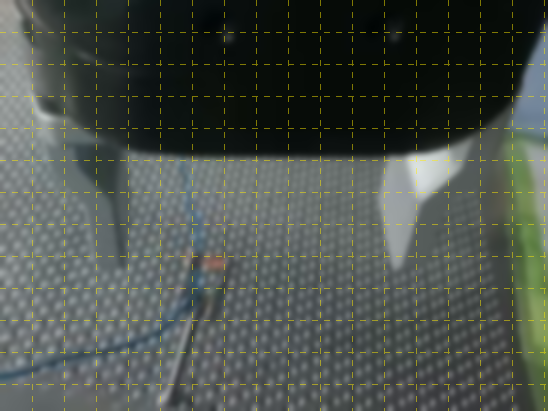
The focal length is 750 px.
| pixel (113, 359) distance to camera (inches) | 25.0 |
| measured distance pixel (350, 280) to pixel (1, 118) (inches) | 17.0 |
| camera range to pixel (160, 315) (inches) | 27.1 |
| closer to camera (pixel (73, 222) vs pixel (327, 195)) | pixel (73, 222) |
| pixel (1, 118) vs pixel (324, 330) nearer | pixel (324, 330) |
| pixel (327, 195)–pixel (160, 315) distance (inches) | 11.6 |
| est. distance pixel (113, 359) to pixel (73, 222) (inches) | 6.9 |
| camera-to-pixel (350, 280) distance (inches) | 31.5 |
